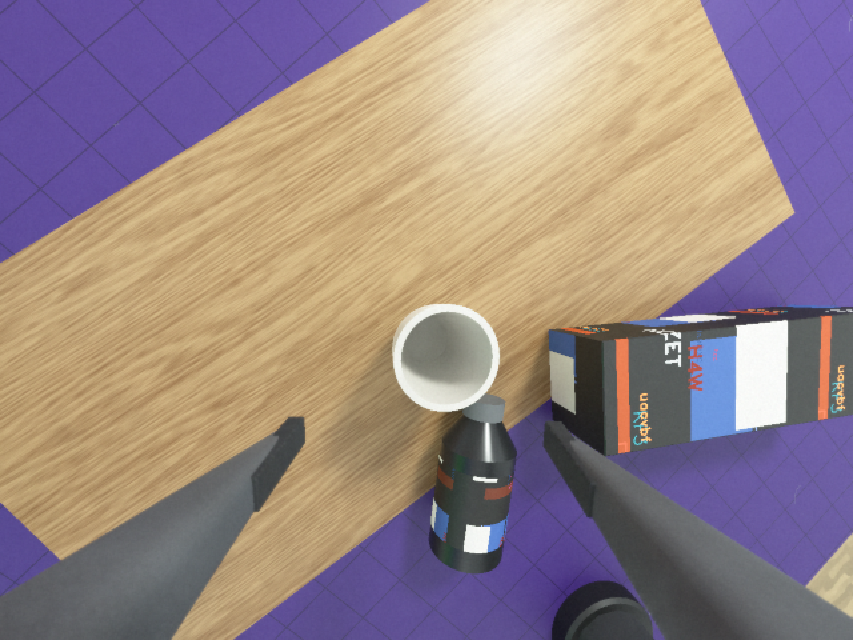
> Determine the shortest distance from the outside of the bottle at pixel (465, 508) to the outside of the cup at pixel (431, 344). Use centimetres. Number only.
2.3
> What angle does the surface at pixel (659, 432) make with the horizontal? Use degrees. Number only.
0
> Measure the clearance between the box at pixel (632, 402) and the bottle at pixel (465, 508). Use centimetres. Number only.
4.7
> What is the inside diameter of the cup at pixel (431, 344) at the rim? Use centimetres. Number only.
5.1
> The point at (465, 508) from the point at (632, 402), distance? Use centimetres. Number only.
13.3
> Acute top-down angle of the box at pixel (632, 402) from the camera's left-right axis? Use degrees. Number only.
4
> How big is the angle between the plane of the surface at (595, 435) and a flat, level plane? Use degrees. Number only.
90
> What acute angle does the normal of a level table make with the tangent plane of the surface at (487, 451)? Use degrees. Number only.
55
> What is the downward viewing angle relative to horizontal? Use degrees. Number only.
80
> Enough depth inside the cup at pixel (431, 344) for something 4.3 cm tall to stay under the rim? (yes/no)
Yes.
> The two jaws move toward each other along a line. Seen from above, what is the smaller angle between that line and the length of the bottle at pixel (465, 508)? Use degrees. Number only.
84
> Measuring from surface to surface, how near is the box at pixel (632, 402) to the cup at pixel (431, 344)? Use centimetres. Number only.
7.7
